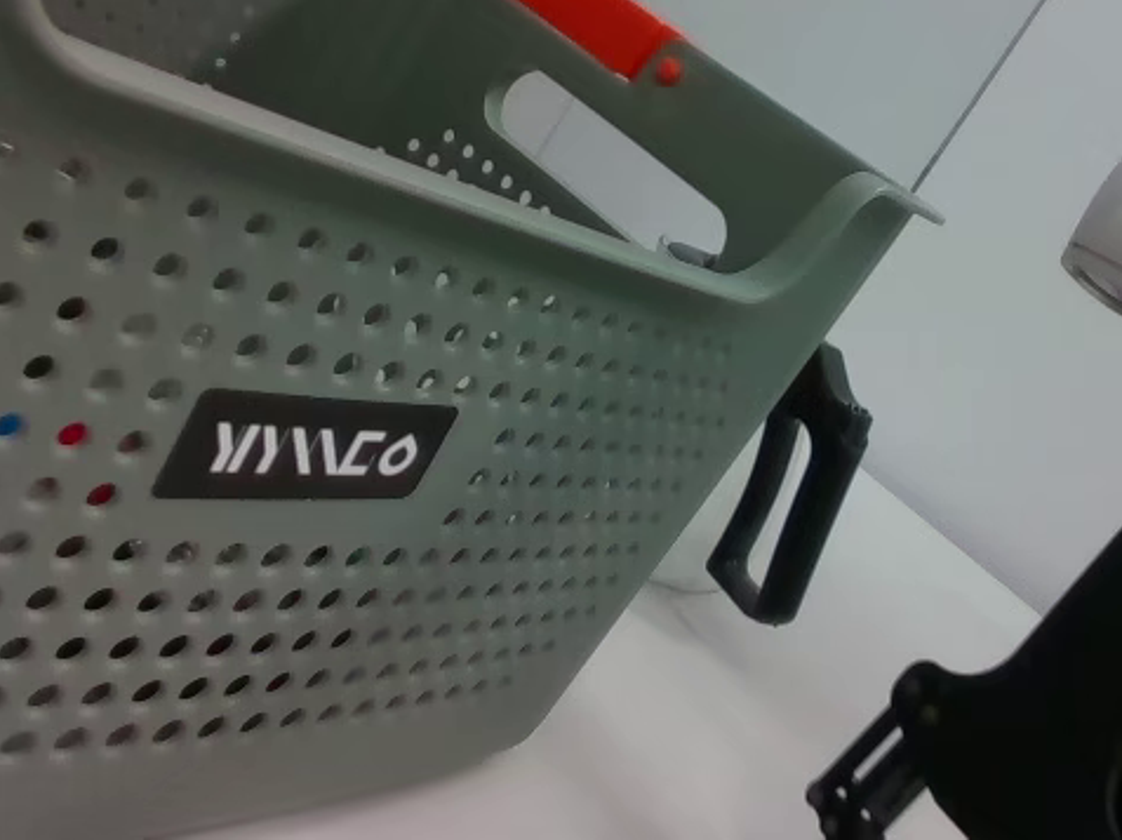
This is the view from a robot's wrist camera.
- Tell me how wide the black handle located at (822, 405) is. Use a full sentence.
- Measured across, the black handle located at (822, 405) comes to 3.9 cm.
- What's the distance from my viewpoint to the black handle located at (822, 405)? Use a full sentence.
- The black handle located at (822, 405) has a depth from the camera of 54.3 cm.
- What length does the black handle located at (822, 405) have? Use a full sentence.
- Judging from the image, the black handle located at (822, 405) is about 10.1 cm long.
